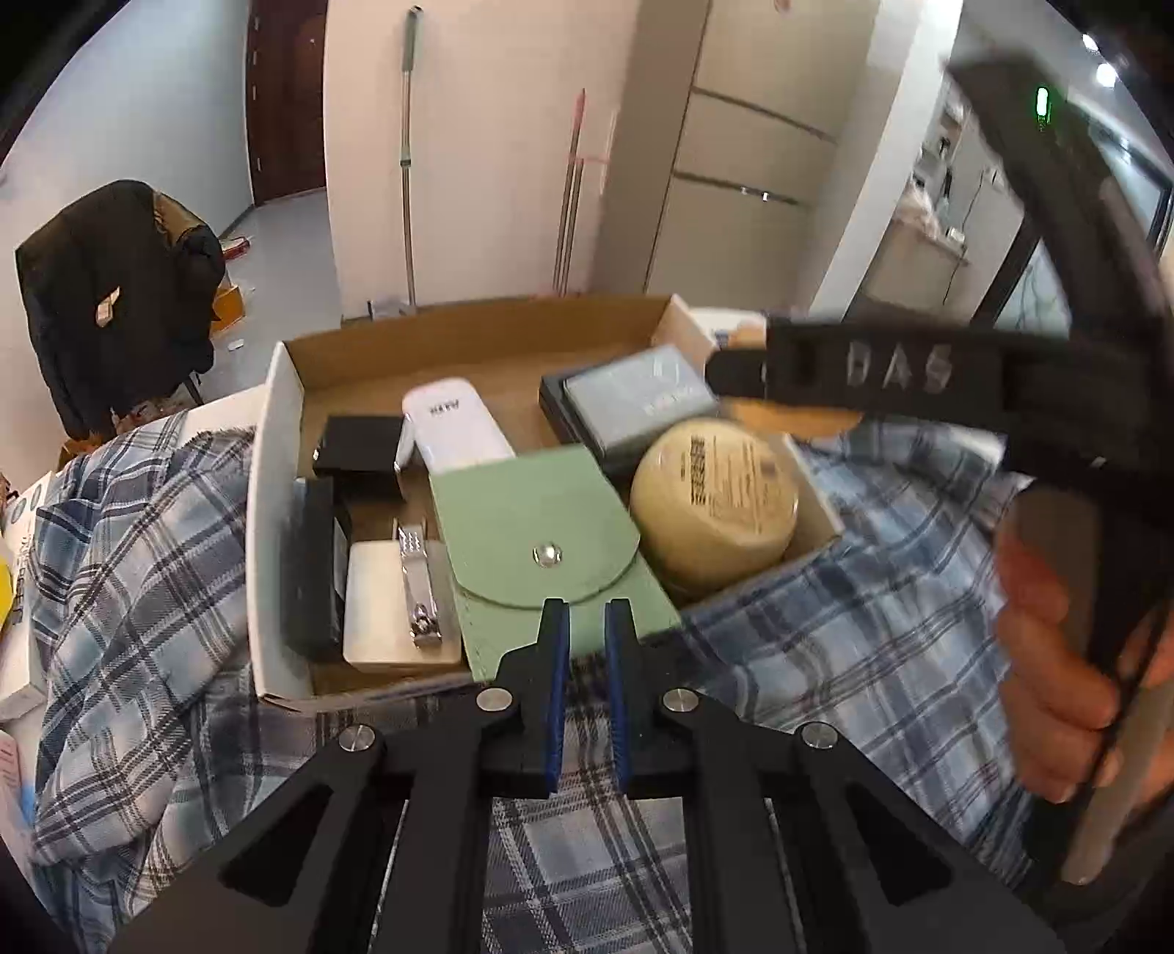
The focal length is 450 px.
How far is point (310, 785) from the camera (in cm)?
4.7
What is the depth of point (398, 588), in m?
0.153
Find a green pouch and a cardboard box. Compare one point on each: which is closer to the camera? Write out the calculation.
Green pouch: at (532, 528), depth ≈ 16.3 cm
Cardboard box: at (360, 369), depth ≈ 22.5 cm
Comparison: 16.3 < 22.5
Answer: green pouch
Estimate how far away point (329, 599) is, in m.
0.135
